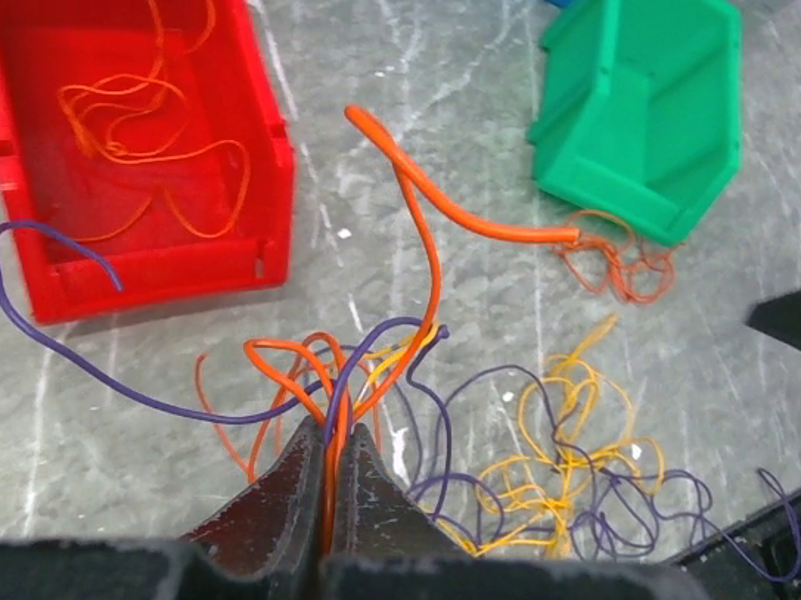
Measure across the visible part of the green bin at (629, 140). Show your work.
Actual size ~ 13.9 cm
Opposite edges: (531, 123), (741, 123)
Size in the image = 741 - 531 = 210 px
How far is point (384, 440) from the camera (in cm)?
36.0
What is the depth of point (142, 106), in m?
0.34
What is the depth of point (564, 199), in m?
0.42
